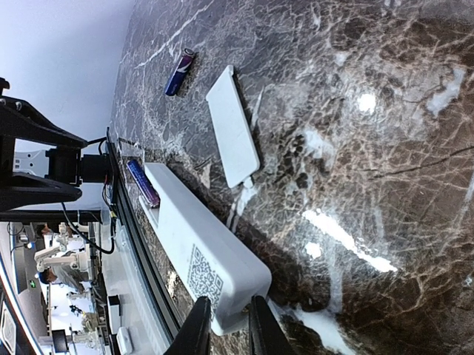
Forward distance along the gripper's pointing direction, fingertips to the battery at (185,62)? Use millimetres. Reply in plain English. The approach depth from the fingertips to the battery at (185,62) is about 127 millimetres.
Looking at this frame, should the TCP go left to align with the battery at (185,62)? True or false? true
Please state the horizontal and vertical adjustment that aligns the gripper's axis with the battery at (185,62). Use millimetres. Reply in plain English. The in-plane displacement from the gripper axis to the battery at (185,62) amounts to 33 millimetres to the left and 90 millimetres up.
